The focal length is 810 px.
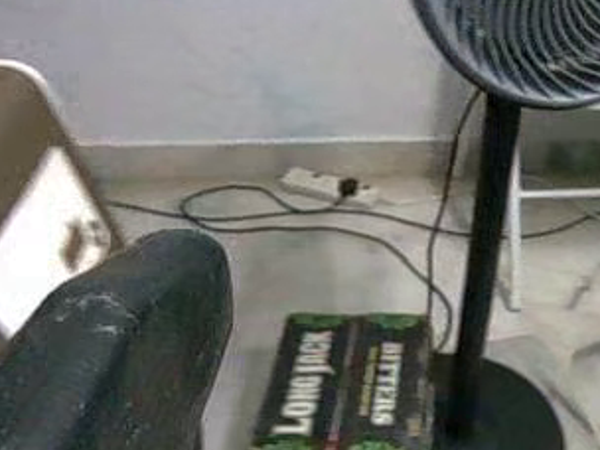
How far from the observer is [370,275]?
1299mm

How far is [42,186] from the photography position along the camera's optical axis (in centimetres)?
33.2

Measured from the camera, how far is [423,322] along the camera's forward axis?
989 mm

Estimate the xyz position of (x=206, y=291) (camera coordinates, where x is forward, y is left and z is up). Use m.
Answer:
(0.094, 0.010, -0.008)

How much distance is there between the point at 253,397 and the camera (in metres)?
1.10

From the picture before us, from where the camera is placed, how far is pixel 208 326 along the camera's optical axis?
0.10 metres

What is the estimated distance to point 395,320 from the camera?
99.9cm

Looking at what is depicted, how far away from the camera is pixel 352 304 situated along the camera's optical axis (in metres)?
1.24

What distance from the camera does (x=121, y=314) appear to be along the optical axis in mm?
74

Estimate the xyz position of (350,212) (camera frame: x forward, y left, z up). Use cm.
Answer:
(143.3, -9.1, 2.2)

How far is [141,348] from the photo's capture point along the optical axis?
75 mm

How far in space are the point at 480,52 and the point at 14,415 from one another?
594 mm

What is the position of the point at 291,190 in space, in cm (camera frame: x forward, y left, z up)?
(148.3, 1.3, 6.2)
